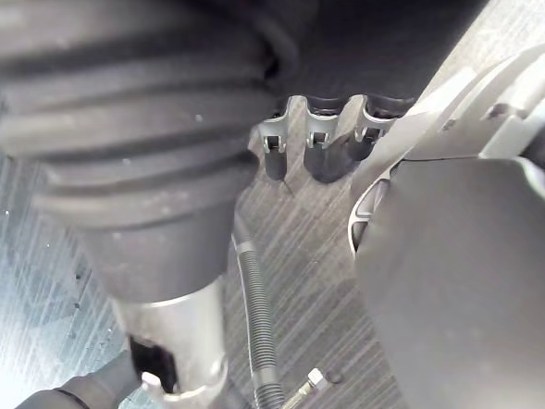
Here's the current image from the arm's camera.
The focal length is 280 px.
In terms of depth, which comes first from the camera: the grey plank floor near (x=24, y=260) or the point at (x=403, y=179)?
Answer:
point at (x=403, y=179)
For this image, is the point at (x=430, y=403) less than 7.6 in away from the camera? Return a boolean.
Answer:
true
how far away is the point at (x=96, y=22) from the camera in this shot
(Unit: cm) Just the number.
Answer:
3.8
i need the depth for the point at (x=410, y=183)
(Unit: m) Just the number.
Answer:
0.175
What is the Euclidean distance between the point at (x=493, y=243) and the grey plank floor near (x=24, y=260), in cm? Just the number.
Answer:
105.9
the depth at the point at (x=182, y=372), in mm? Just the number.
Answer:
65
